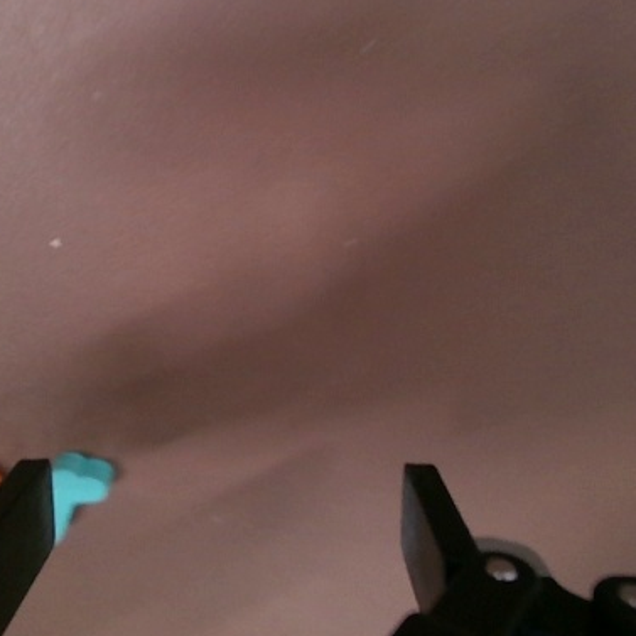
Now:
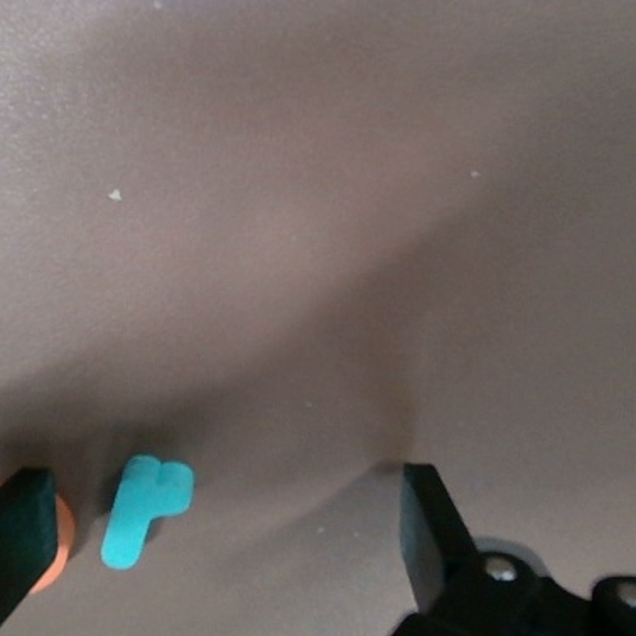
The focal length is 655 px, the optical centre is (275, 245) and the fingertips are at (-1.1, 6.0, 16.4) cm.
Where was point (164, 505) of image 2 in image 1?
[86, 494]
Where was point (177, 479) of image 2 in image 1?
[98, 473]
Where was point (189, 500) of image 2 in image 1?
[109, 489]
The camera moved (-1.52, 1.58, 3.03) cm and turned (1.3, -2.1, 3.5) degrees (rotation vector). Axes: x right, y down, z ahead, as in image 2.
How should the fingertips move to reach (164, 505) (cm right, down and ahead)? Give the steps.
Same point in image 1: (86, 494)
Lens distortion: small
Corrected for the turn = (86, 494) rotated by (-1.3, 2.1, -3.5) degrees = (126, 519)
Disparity in x = 126 - 164 = -38 px
Pixels from centre = 126 - 275 = -149 px
Depth = (focal length * move right - pixels from centre * move ahead) / disparity = (655 * (-1.52) - (-149) * 3.03) / (-38) = (-995.6 - (-451.47)) / (-38) = -544.13 / (-38) = 14.3 cm
Right of the camera = (x - centre x) * depth / focal length = (164 - 275) * 14.3 / 655 = -2.4 cm
Down from the camera = (y - centre y) * depth / focal length = (505 - 245) * 14.3 / 655 = 5.7 cm
Offset = (right, down, depth) - fingertips = (-2.4, 5.7, 14.3) - (-1.1, 6.0, 16.4) = (-1.3, -0.3, -2.1) cm
Is that point where the fingertips would close? yes
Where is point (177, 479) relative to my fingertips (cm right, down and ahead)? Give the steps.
Same point in image 1: (98, 473)
Lens distortion: small
Corrected for the turn = (98, 473) rotated by (-1.3, 2.1, -3.5) degrees = (137, 497)
Disparity in x = 137 - 177 = -40 px
Pixels from centre = 137 - 275 = -138 px
Depth = (focal length * move right - pixels from centre * move ahead) / disparity = (655 * (-1.52) - (-138) * 3.03) / (-40) = (-995.6 - (-418.14)) / (-40) = -577.46 / (-40) = 14.4 cm
Right of the camera = (x - centre x) * depth / focal length = (177 - 275) * 14.4 / 655 = -2.2 cm
Down from the camera = (y - centre y) * depth / focal length = (479 - 245) * 14.4 / 655 = 5.1 cm
Offset = (right, down, depth) - fingertips = (-2.2, 5.1, 14.4) - (-1.1, 6.0, 16.4) = (-1.1, -0.9, -2.0) cm
Is that point where the fingertips would close? maybe
